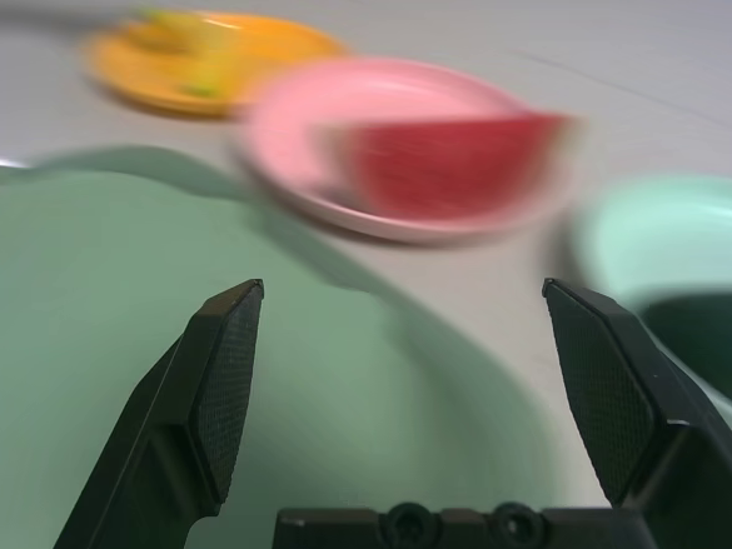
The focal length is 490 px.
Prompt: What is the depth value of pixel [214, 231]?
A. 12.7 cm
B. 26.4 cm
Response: B

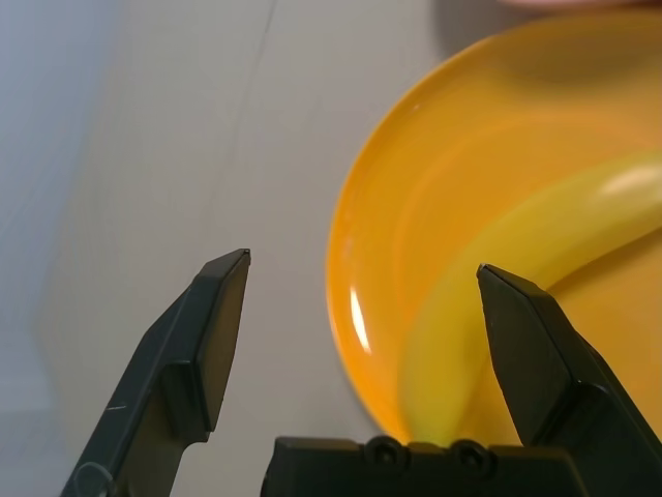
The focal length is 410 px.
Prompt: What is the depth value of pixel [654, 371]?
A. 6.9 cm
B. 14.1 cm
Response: B

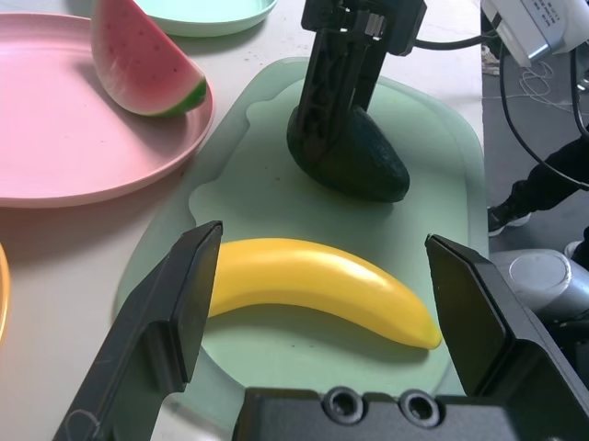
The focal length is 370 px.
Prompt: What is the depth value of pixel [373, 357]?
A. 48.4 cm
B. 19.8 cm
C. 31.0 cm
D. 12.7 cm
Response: B

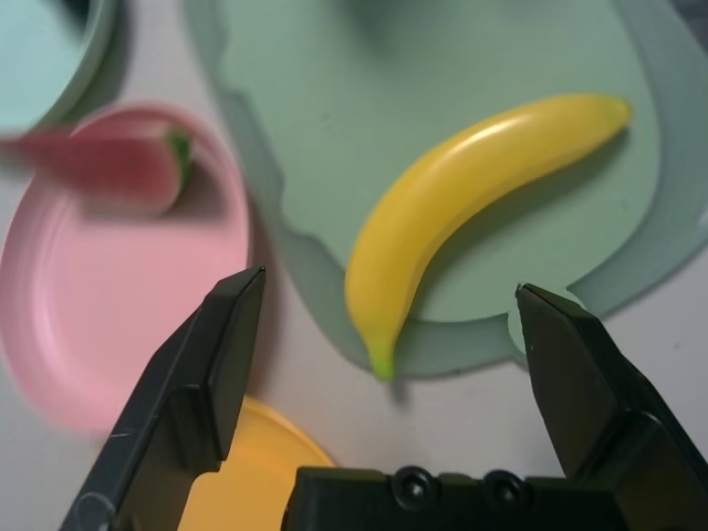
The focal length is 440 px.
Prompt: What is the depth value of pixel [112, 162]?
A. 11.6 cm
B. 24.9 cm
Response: B

